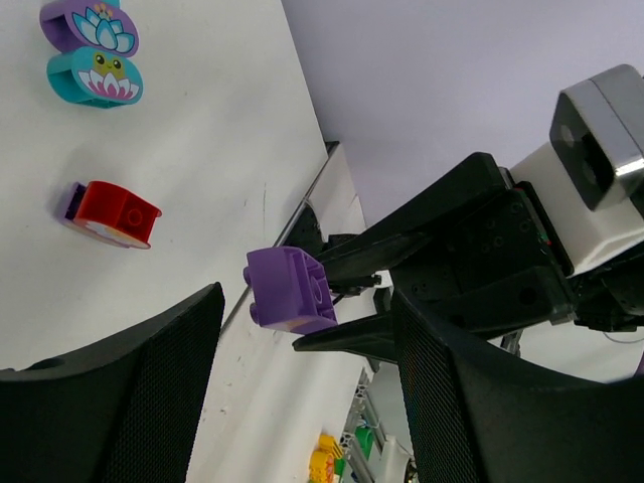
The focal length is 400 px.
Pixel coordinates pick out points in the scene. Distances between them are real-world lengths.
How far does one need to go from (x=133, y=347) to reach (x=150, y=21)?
40.6 cm

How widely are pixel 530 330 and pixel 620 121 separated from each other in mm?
1138

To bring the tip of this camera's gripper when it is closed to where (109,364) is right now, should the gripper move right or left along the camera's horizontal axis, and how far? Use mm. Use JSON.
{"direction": "left", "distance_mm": 34}

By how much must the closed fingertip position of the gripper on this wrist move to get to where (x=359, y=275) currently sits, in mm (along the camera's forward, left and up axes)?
(91, -30, -1)

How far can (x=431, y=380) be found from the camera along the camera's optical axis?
0.093m

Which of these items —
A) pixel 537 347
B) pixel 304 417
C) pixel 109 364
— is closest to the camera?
pixel 109 364

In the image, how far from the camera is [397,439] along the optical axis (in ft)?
3.767

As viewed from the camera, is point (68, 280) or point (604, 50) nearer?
point (68, 280)

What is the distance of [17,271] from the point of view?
0.940 ft

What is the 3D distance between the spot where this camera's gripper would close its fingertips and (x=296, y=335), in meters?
0.546

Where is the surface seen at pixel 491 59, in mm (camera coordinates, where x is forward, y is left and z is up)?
(589, -258, 278)

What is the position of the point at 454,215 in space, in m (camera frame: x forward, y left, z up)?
(0.196, -0.067, 0.014)

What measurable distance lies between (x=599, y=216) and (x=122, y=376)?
180mm

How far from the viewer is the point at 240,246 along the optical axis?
525 mm

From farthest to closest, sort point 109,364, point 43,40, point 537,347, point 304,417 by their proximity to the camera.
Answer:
point 537,347 → point 304,417 → point 43,40 → point 109,364

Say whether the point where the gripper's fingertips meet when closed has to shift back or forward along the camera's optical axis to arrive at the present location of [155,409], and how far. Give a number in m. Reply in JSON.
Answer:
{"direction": "back", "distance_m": 0.058}

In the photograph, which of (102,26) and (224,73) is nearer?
(102,26)

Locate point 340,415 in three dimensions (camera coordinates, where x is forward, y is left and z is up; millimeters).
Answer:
(869, -44, -379)

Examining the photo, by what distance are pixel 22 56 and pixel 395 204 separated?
68.7cm

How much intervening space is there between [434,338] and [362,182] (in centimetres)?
76.7

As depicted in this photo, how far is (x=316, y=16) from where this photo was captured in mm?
629

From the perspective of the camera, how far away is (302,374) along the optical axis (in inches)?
27.64

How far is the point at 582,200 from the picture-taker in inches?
6.55

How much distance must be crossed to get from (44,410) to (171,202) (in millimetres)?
386

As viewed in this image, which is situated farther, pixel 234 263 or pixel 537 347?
pixel 537 347

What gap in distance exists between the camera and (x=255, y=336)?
0.550m

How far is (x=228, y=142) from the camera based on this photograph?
1.636 ft
